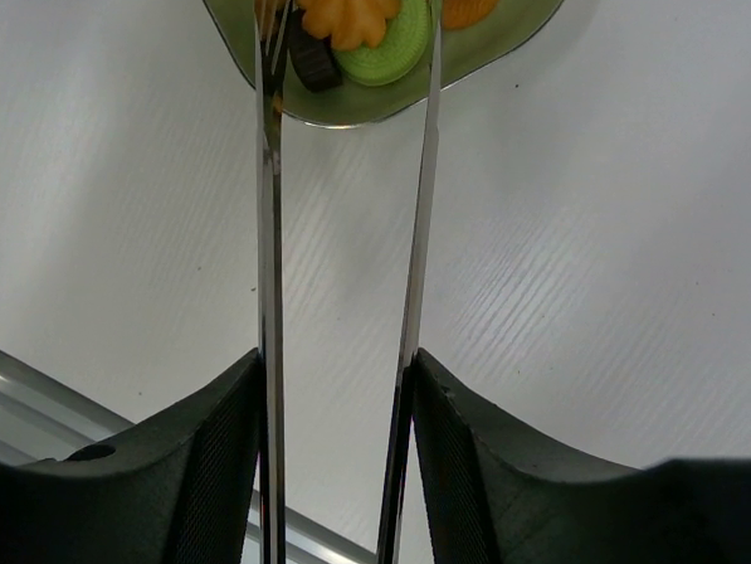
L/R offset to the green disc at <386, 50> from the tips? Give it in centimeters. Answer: Right: 2 cm
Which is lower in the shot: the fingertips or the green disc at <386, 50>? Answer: The fingertips
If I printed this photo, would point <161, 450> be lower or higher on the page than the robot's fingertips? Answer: Lower
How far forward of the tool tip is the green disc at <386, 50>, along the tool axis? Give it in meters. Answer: 0.13 m
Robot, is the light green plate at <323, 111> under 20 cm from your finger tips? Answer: Yes
